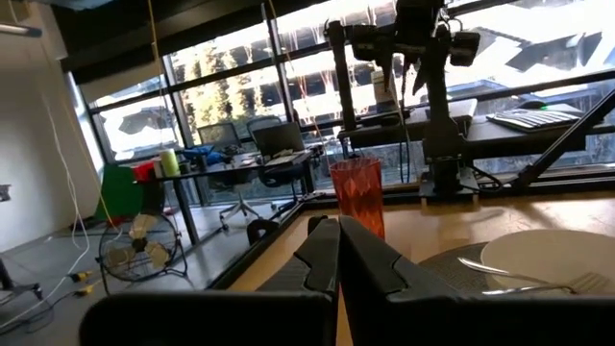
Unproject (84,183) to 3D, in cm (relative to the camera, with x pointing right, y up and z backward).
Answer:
(-275.6, -9.4, -374.7)

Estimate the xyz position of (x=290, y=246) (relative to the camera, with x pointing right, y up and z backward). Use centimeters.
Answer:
(-4.1, -14.7, -64.4)

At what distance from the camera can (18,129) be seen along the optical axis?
3.249 meters

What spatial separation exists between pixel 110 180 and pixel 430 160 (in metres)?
2.817

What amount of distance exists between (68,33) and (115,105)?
0.909 m

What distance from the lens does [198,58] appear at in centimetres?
315.6

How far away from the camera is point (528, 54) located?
2.407m

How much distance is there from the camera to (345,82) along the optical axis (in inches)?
40.93

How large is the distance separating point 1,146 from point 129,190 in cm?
181.7

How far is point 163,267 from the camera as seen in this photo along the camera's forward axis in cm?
199.1

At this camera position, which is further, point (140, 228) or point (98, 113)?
point (98, 113)

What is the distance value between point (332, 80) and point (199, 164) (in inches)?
56.86

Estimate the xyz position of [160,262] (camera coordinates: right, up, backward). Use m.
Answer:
(-0.944, -0.553, -1.952)

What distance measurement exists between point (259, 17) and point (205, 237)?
1.992m

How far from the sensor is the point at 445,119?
1.961 ft

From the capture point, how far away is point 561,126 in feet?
2.573

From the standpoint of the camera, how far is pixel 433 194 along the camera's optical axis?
669 mm

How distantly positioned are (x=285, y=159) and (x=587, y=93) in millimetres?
2372

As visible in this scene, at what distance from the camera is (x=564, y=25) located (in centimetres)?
228.0

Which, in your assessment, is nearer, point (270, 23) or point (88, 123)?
point (270, 23)

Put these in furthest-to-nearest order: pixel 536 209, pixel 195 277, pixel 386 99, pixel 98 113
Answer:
pixel 98 113 > pixel 195 277 > pixel 386 99 > pixel 536 209

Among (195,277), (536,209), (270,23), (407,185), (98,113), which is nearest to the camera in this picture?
(536,209)

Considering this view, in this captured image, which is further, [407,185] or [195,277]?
[195,277]
